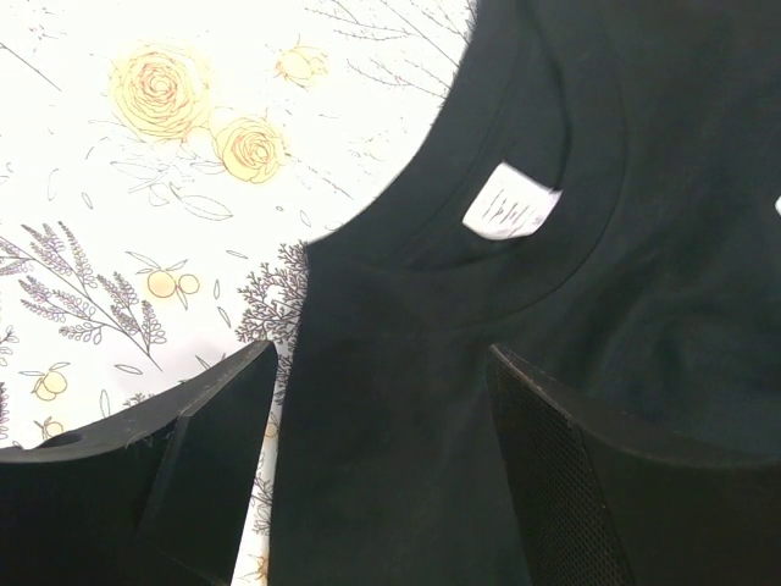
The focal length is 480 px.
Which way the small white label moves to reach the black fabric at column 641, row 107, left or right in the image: right.
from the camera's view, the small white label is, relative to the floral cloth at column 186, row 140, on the right.
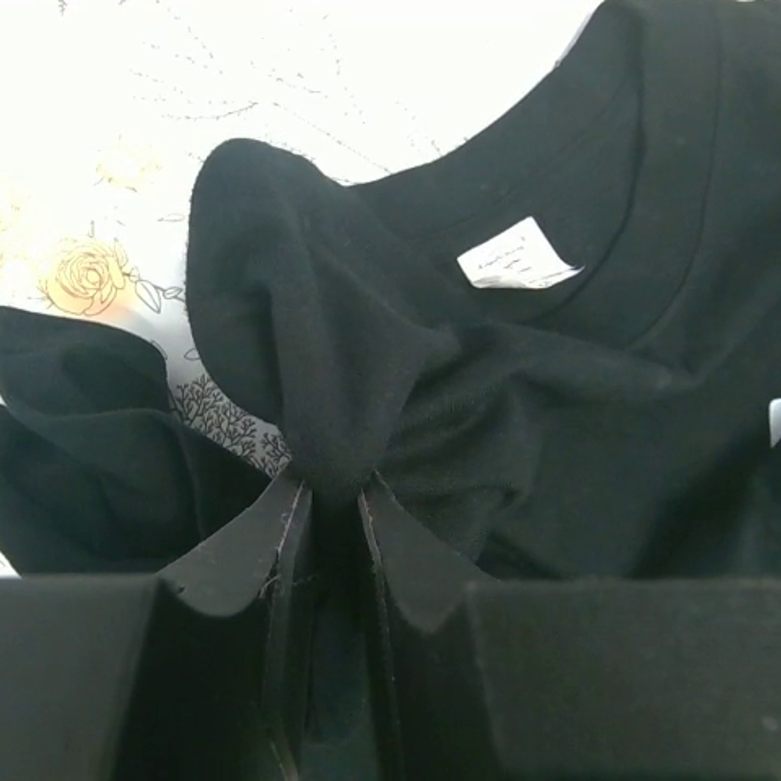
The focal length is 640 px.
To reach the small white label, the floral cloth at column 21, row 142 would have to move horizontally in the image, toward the right.
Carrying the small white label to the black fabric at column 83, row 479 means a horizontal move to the left in the frame.
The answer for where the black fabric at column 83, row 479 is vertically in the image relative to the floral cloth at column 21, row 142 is down.
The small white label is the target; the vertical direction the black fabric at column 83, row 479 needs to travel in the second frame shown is up.
